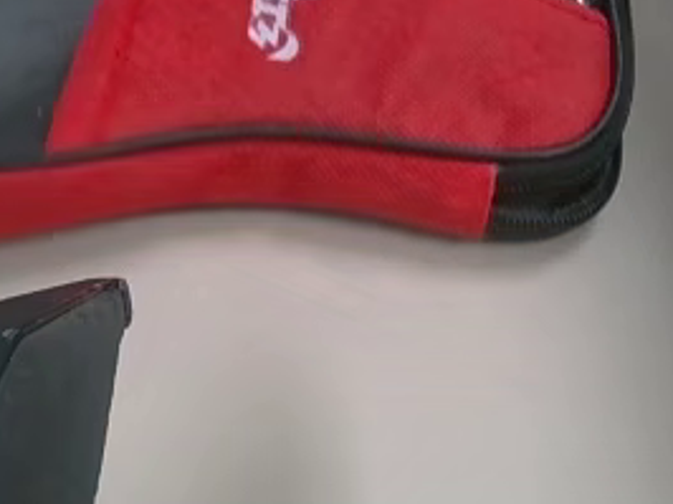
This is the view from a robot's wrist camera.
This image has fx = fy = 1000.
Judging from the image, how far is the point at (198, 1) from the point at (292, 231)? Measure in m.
0.058

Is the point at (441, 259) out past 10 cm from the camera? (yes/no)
Yes.

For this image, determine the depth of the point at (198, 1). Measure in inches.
9.0

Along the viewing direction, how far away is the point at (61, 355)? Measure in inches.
3.4

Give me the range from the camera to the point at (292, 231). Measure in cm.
22.3

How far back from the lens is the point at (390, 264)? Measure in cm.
22.0

